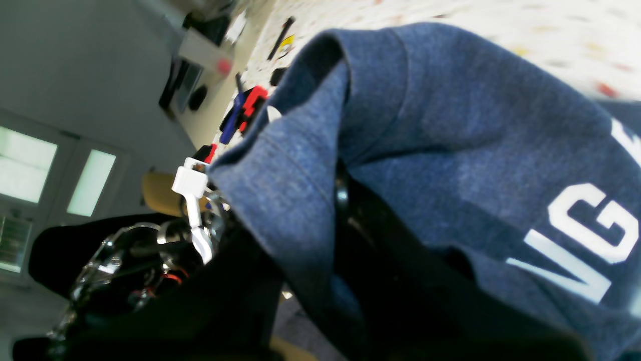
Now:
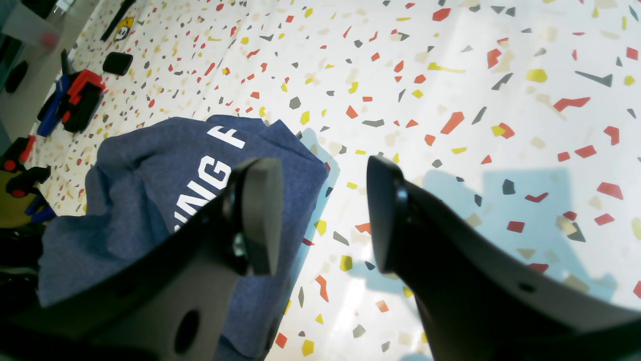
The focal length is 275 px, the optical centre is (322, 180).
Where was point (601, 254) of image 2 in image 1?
out of view
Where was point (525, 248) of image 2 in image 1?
out of view
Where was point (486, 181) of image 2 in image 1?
out of view
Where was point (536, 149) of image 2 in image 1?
out of view
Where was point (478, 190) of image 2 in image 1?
out of view
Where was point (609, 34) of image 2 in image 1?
out of view
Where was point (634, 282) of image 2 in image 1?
out of view
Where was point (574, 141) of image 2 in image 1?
out of view
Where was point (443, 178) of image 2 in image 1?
out of view
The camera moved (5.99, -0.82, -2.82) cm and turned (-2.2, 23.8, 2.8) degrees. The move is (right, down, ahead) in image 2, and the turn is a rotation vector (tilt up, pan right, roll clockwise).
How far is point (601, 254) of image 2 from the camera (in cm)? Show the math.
Match in image 1: out of view, so can't triangulate
Estimated depth ≈ 16.4 cm
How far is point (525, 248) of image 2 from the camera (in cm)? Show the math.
Match in image 1: out of view, so can't triangulate
Estimated depth ≈ 17.9 cm
